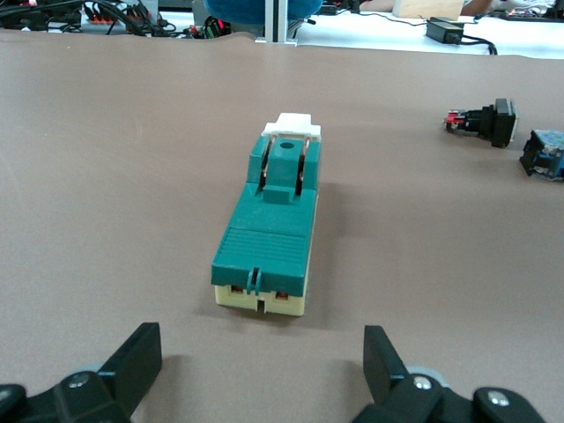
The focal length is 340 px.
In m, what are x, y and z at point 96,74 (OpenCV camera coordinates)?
(-0.267, -0.200, 0.480)

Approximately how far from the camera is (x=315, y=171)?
201mm

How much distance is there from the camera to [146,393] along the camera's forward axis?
13.7 cm

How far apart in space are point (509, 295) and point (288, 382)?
0.428 feet

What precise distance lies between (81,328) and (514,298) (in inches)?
8.74

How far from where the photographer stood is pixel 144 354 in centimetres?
13.1

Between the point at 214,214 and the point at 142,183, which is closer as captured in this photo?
the point at 214,214

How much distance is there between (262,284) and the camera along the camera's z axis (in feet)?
0.516

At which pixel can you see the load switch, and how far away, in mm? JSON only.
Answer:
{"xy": [270, 225], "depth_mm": 178}

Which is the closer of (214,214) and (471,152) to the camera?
(214,214)

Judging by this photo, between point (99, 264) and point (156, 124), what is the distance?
19.9 cm

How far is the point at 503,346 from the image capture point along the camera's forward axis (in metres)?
0.160

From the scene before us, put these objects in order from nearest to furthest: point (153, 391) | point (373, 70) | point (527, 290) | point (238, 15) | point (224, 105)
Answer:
point (153, 391)
point (527, 290)
point (224, 105)
point (373, 70)
point (238, 15)

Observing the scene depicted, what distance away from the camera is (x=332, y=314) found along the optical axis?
0.563 feet

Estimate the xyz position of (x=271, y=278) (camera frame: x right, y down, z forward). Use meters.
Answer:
(-0.006, 0.028, 0.155)

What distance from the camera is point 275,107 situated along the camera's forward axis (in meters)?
0.396

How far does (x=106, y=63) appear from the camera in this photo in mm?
528

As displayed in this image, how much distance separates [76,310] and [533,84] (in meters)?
0.634
